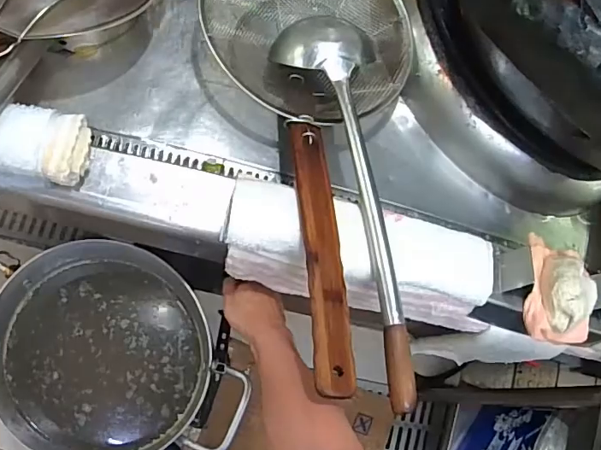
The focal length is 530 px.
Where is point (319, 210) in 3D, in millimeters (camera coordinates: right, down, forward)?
(20, -15, 547)

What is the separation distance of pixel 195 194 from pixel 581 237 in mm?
628

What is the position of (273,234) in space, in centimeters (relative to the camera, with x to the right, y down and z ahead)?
(-2.8, 1.0, 54.1)

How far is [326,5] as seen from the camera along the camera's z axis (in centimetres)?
71.7

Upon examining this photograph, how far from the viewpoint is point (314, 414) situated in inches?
17.24

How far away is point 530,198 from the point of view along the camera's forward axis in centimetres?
74.8

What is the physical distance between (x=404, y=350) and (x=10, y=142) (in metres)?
0.459

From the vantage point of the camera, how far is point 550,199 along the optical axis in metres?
0.747

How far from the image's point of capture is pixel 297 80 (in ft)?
2.187

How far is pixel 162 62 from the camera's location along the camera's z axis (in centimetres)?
67.7

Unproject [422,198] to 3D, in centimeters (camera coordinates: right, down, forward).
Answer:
(17.2, -3.6, 71.9)

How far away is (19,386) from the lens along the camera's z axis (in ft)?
2.219

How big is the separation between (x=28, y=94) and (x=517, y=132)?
0.681 meters

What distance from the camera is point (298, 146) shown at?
0.594 m

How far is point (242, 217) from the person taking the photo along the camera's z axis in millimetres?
543
